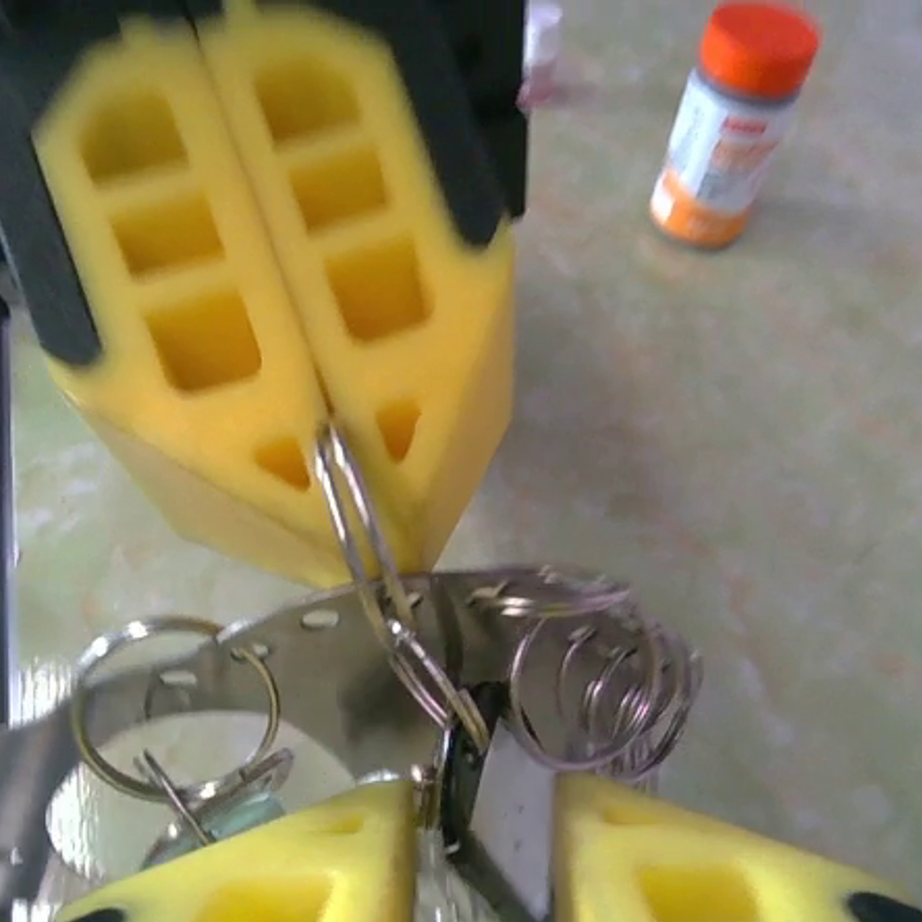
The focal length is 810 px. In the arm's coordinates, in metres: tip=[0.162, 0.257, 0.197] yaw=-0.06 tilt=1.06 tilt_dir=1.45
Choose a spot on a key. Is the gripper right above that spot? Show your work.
Key: at (497, 794)
Going straight down, the gripper lands at: (484, 816)
Gap right in the image ≈ 0.002 m
Gap up in the image ≈ 0.002 m
Image right, in the arm's axes = (cos(yaw), sin(yaw)) = (cos(-0.06), sin(-0.06)) = (0.998, -0.060)
Image up, in the arm's axes = (-sin(yaw), cos(yaw)) = (0.060, 0.998)
Move = gap right × image right + gap up × image up = 0.002 × (0.998, -0.060) + 0.002 × (0.060, 0.998) = (0.002, 0.002) m
Target = tip + move = (0.162, 0.257) + (0.002, 0.002) = (0.164, 0.259) m
Distance to move = √(0.002² + 0.002²) = 0.003 m
Lined up (within 0.02 m)? 0.003 < 0.02, so yes
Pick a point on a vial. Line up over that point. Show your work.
Vial: at (761, 46)
Going straight down, the gripper lands at: (484, 816)
Gap right in the image ≈ 0.137 m
Gap up in the image ≈ 0.345 m
Image right, in the arm's axes = (cos(yaw), sin(yaw)) = (cos(-0.06), sin(-0.06)) = (0.998, -0.060)
Image up, in the arm's axes = (-sin(yaw), cos(yaw)) = (0.060, 0.998)
Move = gap right × image right + gap up × image up = 0.137 × (0.998, -0.060) + 0.345 × (0.060, 0.998) = (0.157, 0.336) m
Target = tip + move = (0.162, 0.257) + (0.157, 0.336) = (0.319, 0.593) m
Distance to move = √(0.157² + 0.336²) = 0.371 m
Lined up before the move (within 0.02 m)? 0.371 ≥ 0.02, so no
